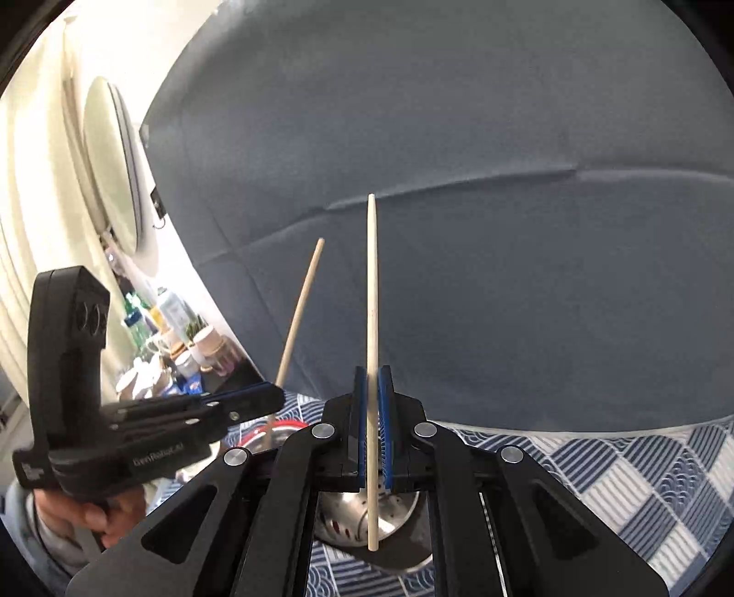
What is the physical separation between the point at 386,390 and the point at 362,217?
0.571 ft

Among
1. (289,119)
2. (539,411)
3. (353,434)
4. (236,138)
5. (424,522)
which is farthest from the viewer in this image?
(539,411)

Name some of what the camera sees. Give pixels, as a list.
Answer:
- perforated steel holder (394, 510)

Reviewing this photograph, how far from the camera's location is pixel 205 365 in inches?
23.21

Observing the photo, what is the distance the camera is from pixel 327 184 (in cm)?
23.3

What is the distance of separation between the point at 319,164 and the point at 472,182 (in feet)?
0.431

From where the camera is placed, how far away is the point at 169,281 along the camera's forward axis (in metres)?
0.600

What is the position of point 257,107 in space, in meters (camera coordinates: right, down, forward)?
(-0.108, -0.197, 0.216)

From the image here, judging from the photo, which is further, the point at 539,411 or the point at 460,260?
the point at 539,411

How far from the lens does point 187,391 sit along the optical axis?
529 millimetres

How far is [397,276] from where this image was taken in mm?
258

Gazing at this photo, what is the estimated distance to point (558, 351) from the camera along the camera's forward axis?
0.216 metres

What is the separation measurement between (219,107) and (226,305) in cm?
35.2

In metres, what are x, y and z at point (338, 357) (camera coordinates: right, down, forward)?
(-0.038, 0.072, 0.390)

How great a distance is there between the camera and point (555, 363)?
0.224m

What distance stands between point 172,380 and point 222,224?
20.08 inches

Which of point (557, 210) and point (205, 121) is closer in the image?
point (557, 210)

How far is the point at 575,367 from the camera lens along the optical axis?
0.214 meters
